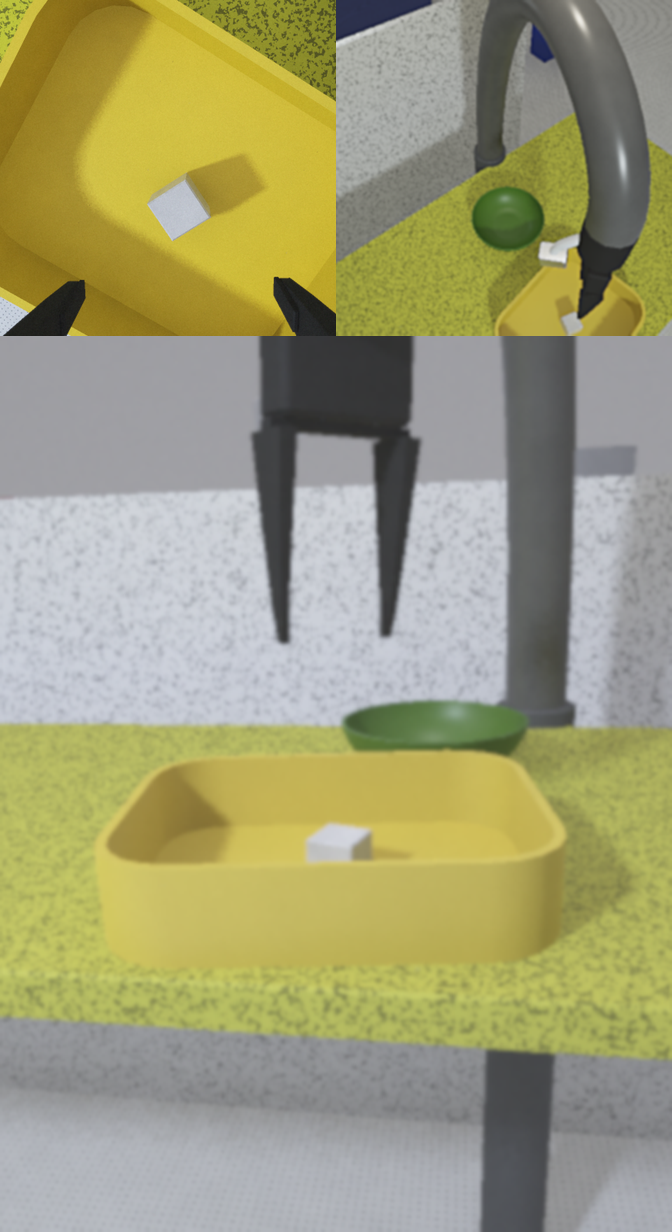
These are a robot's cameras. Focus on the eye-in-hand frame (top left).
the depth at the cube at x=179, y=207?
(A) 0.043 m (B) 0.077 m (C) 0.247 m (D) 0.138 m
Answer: (C)
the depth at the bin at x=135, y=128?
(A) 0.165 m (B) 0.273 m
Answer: (B)
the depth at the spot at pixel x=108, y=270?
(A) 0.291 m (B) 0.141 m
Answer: (A)
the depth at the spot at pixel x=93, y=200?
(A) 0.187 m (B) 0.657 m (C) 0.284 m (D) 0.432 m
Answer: (C)
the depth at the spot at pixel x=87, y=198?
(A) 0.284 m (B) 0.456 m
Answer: (A)
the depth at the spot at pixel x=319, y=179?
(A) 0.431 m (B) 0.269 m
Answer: (B)
